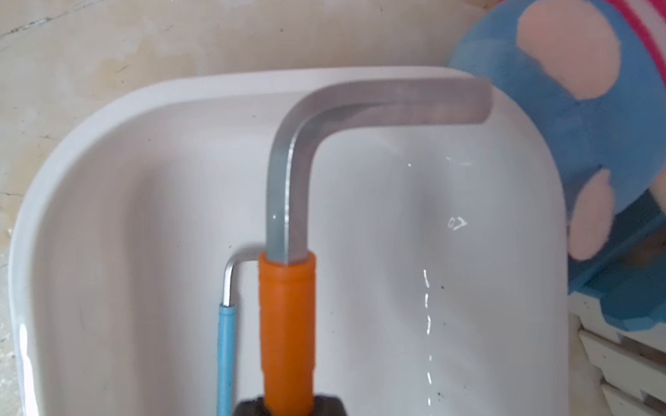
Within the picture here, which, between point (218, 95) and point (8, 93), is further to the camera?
point (8, 93)

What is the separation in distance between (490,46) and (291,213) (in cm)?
10.8

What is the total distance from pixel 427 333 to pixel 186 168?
0.427ft

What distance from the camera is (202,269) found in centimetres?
17.2

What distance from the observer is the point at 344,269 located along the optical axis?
195mm

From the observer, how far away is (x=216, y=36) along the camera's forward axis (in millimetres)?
171

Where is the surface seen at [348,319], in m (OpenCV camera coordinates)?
(0.006, 0.046, 0.198)

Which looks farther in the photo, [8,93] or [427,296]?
[427,296]

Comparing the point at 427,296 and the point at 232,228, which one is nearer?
the point at 232,228

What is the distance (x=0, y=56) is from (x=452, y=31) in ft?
0.627

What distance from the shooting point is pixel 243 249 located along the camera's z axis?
0.582 feet

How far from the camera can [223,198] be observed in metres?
0.174

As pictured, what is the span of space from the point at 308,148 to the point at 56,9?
13.5 centimetres

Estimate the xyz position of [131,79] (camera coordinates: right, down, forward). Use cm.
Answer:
(-8.0, -4.8, 16.1)

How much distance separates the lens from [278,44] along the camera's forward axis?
0.180 metres

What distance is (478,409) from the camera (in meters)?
0.194

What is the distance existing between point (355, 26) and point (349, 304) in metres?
0.115

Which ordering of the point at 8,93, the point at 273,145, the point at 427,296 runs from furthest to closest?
1. the point at 427,296
2. the point at 8,93
3. the point at 273,145

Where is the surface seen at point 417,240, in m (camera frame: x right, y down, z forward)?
(0.037, 0.013, 0.204)

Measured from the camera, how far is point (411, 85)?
8.9cm

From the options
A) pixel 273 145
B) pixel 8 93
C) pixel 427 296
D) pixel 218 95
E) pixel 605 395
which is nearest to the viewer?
pixel 273 145

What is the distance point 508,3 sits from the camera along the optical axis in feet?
0.518

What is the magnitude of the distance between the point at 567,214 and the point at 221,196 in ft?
0.409
